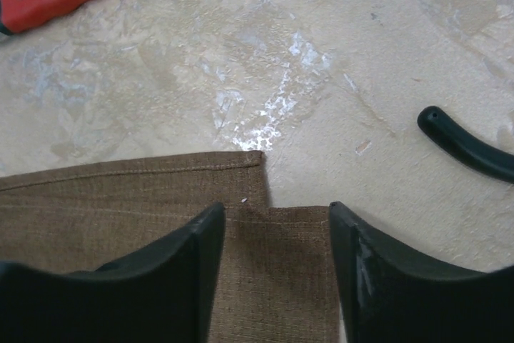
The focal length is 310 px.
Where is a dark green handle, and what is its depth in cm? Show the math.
Position in the image: (506, 167)
Opposite edges: (468, 166), (482, 141)
Size in the image = sqrt((482 - 468)**2 + (166 - 141)**2) = 29 px
Actual size ~ 1.3 cm
Depth = focal length * actual size / size in the image = 310 * 1.3 / 29 = 13.9 cm
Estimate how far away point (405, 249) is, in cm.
8.9
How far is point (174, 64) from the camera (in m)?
0.195
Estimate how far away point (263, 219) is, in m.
0.174
